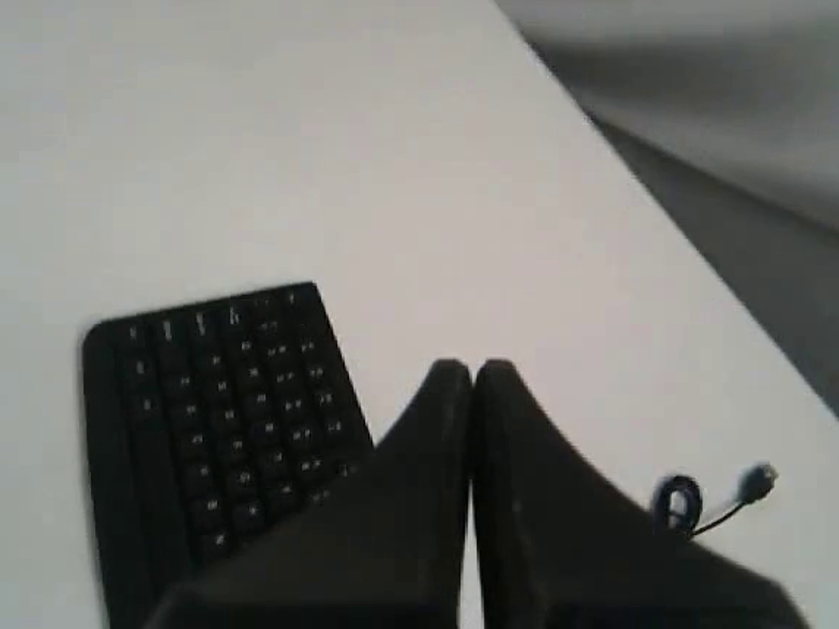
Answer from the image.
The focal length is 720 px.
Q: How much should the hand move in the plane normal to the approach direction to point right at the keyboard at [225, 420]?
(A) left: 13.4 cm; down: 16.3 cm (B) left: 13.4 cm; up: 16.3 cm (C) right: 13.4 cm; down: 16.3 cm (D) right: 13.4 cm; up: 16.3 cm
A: A
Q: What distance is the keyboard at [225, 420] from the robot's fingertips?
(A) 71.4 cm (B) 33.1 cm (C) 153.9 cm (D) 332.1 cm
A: B
